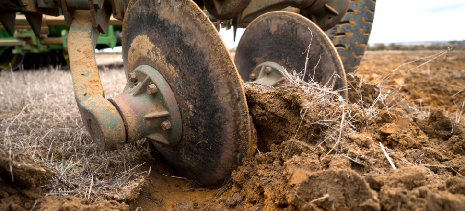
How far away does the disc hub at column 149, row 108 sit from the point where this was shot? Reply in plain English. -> Approximately 0.951 metres.
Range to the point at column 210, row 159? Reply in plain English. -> Roughly 0.959 metres from the viewpoint.
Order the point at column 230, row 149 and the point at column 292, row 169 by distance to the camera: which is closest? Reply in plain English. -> The point at column 292, row 169 is in front.
